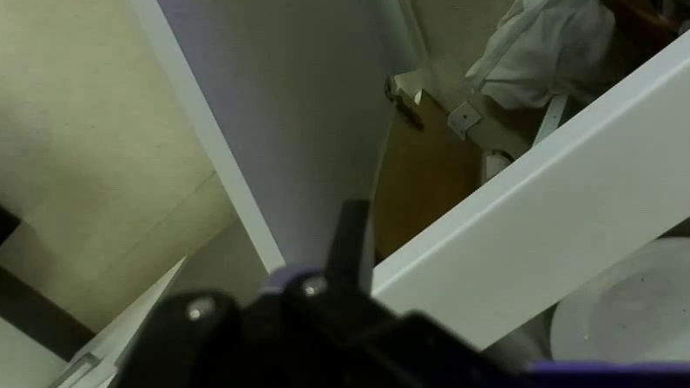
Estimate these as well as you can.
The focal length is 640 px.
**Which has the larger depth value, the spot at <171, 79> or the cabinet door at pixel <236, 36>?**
The cabinet door at pixel <236, 36> is the farther one.

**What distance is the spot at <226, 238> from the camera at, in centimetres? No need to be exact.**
Looks like 154 centimetres.

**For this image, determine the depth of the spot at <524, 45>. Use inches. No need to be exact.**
About 43 inches from the camera.

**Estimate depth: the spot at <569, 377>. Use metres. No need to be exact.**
It's about 0.09 metres away.

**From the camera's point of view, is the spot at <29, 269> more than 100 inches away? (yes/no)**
No.

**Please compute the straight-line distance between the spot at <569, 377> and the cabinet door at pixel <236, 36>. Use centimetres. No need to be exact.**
My estimate is 53 centimetres.

